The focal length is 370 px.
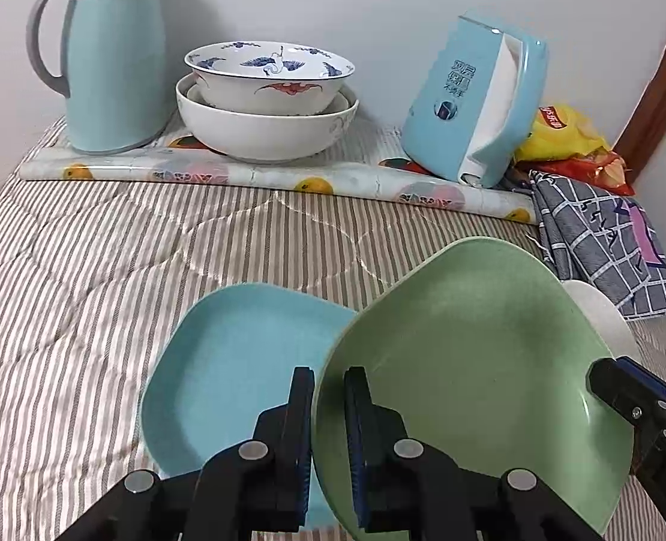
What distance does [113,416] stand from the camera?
192 mm

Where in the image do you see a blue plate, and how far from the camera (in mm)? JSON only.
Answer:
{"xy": [237, 354], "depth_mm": 228}

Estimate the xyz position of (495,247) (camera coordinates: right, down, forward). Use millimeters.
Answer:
(73, -11, 155)

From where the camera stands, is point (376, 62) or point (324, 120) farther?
point (376, 62)

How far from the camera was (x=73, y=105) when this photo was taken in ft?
0.96

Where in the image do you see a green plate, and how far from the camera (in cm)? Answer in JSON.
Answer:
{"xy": [477, 348], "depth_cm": 15.8}

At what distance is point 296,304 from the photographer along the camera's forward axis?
24.0 cm

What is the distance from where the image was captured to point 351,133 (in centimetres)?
46.4

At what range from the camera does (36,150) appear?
33.1 cm

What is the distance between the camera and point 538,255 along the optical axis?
1.273 feet

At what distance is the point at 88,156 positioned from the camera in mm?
323

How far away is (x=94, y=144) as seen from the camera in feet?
1.08

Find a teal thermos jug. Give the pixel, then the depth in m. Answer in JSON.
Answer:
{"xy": [111, 54], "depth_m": 0.269}

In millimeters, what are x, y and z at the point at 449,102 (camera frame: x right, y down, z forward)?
(130, -188, 368)

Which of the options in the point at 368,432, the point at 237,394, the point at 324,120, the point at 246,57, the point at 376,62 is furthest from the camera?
the point at 376,62

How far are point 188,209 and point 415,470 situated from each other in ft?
1.00

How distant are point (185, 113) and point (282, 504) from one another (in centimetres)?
34.1

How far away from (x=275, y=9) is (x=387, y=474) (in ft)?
1.60

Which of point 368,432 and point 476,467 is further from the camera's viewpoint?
point 476,467

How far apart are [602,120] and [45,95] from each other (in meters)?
0.95

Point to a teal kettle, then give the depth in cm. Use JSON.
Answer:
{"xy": [477, 107], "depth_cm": 35.2}
